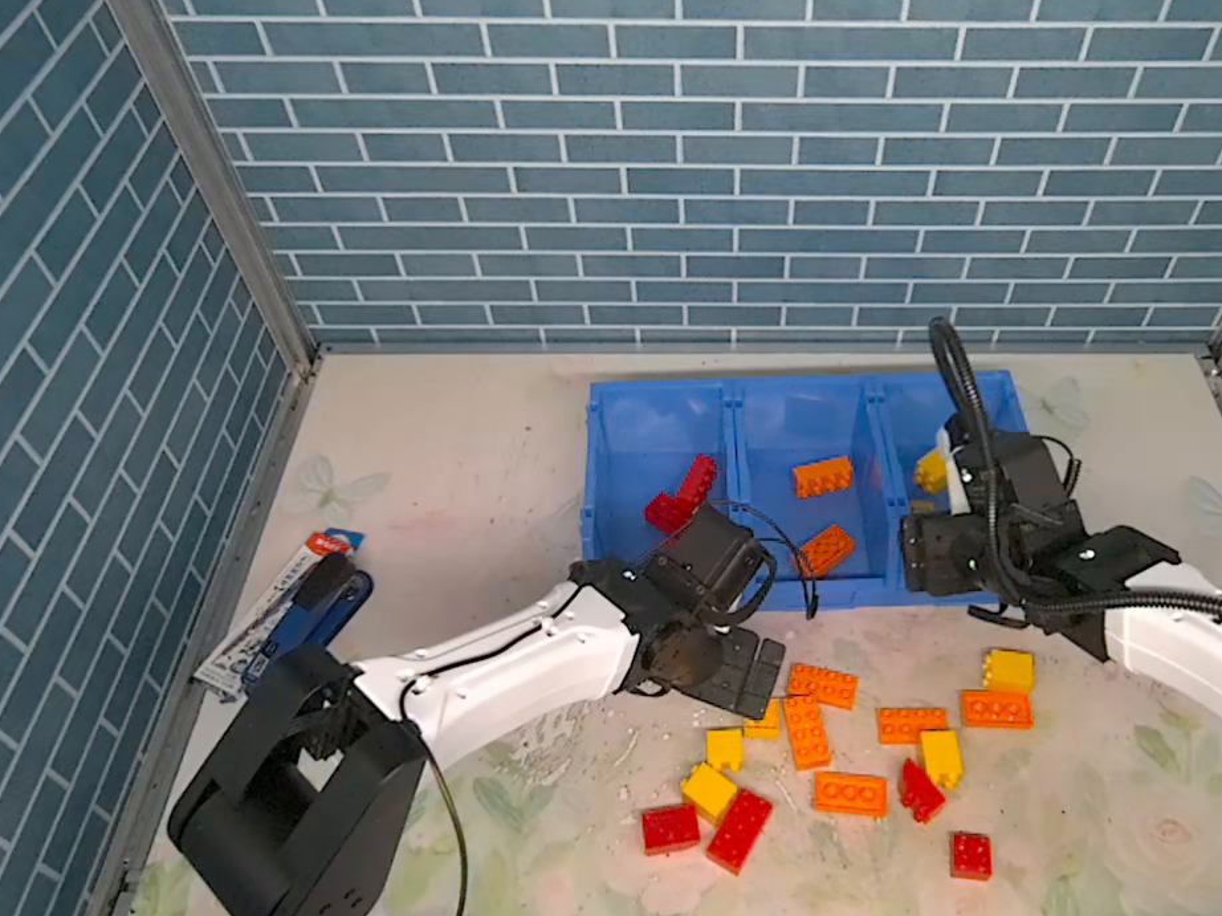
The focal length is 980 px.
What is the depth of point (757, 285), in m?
1.219
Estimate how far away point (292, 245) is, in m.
1.162
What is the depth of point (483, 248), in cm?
116.4
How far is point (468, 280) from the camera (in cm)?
120.4
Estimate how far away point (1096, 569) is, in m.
0.623
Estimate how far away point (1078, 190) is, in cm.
110.2
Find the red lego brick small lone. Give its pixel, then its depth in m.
(969, 857), 0.836 m
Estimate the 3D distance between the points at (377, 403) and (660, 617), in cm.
71.0
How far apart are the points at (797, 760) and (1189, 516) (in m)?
0.537
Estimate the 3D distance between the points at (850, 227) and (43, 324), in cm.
79.5
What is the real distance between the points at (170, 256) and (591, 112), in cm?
45.7
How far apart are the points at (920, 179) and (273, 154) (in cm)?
71.1
